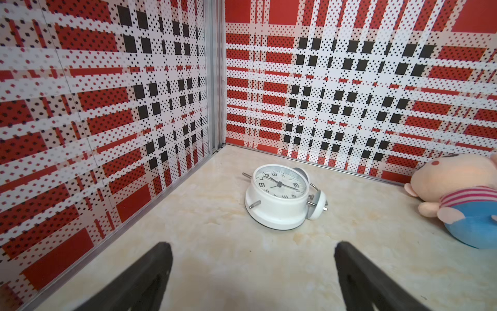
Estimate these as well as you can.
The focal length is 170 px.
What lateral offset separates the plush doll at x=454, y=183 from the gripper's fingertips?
359 mm right
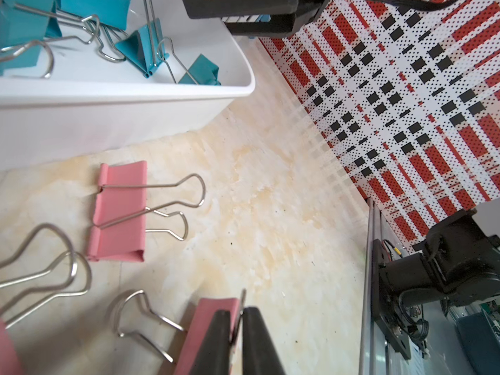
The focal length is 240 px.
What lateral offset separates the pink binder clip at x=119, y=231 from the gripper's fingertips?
57 mm left
